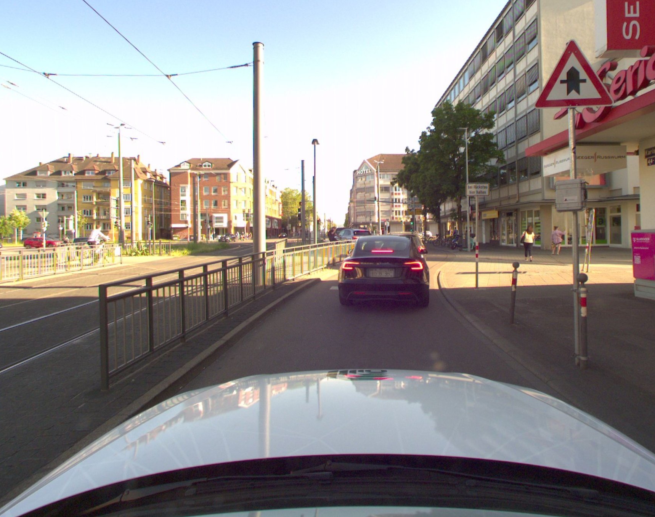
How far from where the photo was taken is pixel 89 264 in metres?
17.5

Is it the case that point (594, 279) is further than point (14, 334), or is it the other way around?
point (594, 279)

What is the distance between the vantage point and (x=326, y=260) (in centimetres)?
1379

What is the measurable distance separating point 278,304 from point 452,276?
20.4 feet

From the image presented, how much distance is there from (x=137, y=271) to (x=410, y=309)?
39.0 feet

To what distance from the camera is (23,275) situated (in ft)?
46.3

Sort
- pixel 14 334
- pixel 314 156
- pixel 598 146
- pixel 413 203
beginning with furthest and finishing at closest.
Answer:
pixel 413 203
pixel 314 156
pixel 598 146
pixel 14 334

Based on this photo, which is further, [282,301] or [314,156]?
[314,156]

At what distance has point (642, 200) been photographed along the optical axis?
7340 mm

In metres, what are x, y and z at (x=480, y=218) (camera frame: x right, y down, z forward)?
(15.82, -4.14, 36.81)

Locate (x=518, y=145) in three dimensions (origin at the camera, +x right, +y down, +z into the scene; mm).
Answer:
(15049, -8735, 27459)

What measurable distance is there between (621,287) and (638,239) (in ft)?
6.39

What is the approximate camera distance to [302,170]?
25.9 m

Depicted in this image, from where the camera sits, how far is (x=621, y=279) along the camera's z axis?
10.0 m

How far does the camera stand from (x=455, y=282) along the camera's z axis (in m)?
10.2

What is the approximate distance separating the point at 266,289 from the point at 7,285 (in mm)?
7927

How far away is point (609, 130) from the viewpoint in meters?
6.75

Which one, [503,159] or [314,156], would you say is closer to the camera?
[314,156]

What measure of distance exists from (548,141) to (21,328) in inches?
415

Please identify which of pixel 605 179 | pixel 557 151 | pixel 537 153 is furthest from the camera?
pixel 605 179

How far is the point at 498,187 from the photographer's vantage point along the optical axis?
31.4 m

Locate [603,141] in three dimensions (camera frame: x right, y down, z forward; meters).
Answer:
(6.12, -2.53, 7.59)

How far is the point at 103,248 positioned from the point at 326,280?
10.7 metres
